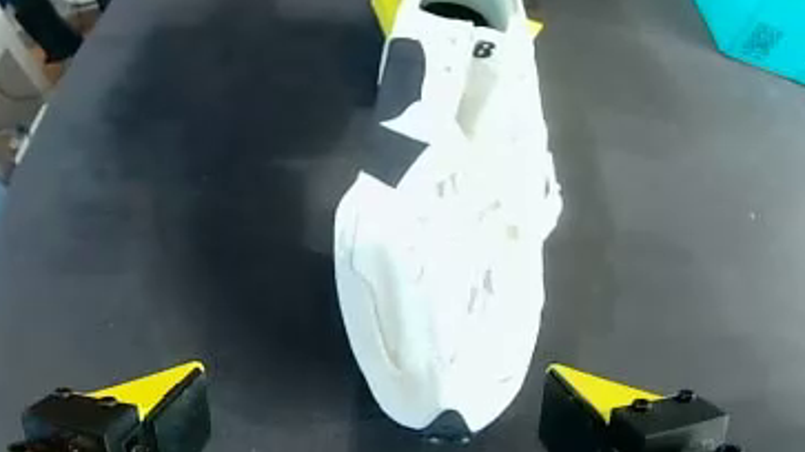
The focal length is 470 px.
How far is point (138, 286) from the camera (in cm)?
26.2
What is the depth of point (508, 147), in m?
0.209
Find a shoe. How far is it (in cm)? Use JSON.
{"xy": [449, 211], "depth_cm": 20.0}
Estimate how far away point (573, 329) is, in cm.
25.5
